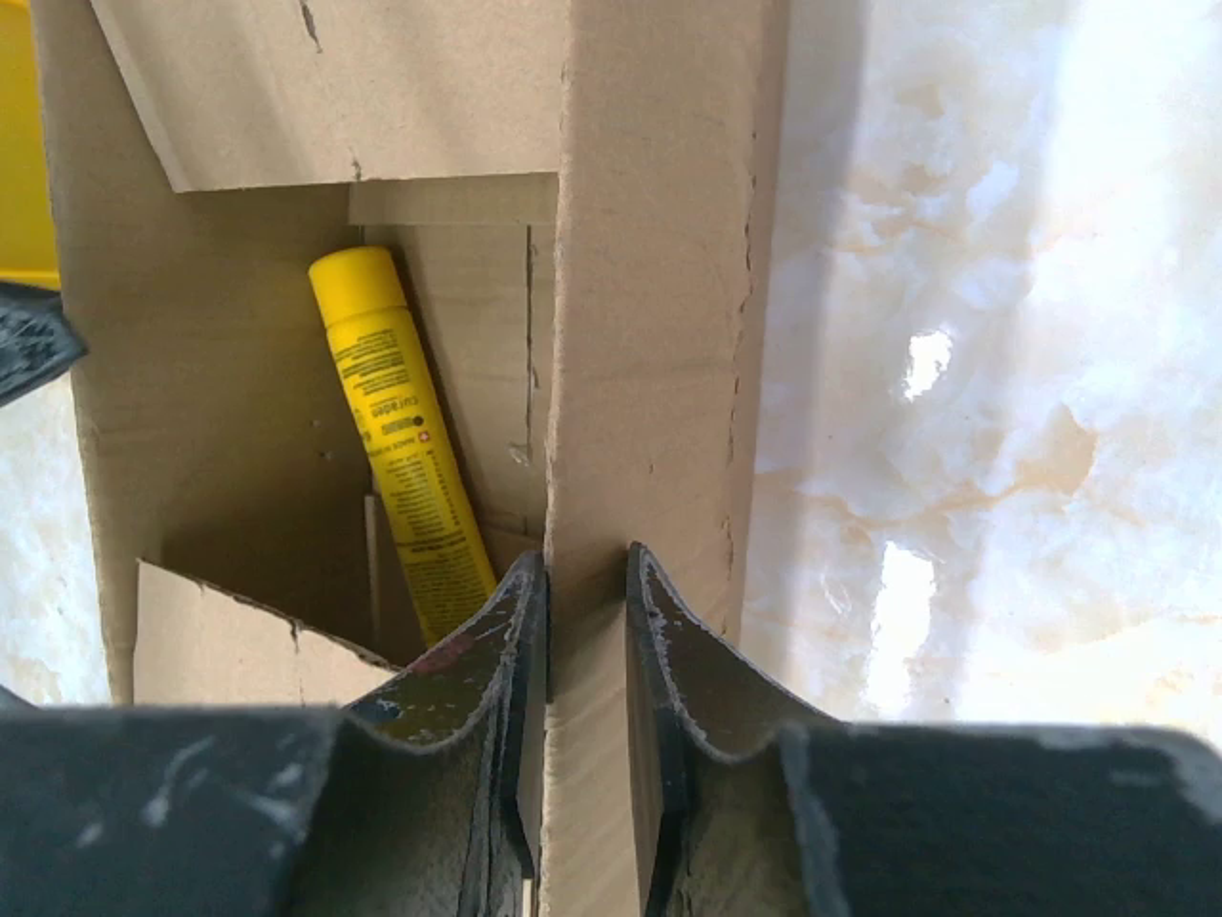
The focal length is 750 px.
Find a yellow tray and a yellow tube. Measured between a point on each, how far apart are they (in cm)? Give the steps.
Yellow tray: pixel (31, 218), depth ≈ 37.0 cm
Yellow tube: pixel (363, 304), depth ≈ 24.8 cm
Offset across the image ≈ 21.9 cm
Depth offset = 37.0 − 24.8 = 12.2 cm
Total distance = √(offset across the image² + depth offset²) = √(21.9² + 12.2²) = 25.1 cm
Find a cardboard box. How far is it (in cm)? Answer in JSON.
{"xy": [604, 415], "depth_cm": 13.2}
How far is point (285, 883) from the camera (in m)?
0.030
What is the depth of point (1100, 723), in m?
0.190
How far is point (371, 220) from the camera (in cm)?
26.3
